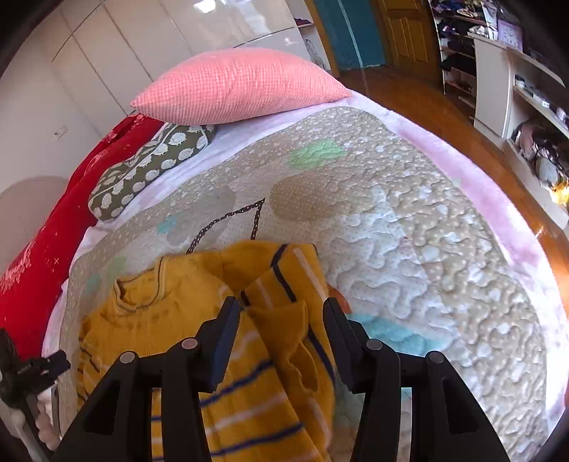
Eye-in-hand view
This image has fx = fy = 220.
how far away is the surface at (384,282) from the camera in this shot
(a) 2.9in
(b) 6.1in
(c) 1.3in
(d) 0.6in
(b)
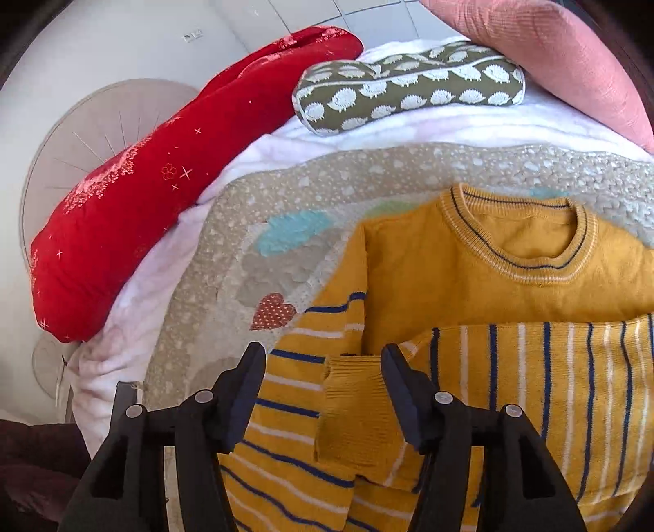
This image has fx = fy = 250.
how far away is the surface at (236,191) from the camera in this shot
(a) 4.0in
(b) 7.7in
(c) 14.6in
(c)
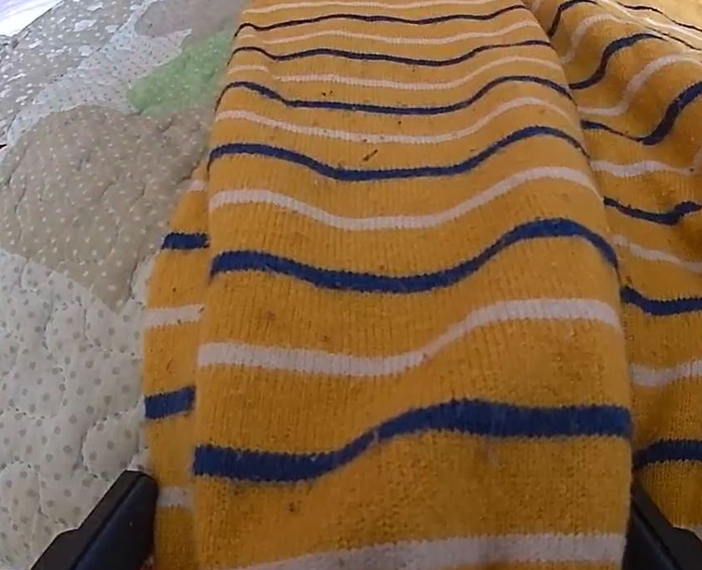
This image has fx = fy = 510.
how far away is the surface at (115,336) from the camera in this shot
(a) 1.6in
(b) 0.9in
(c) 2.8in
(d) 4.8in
(d)
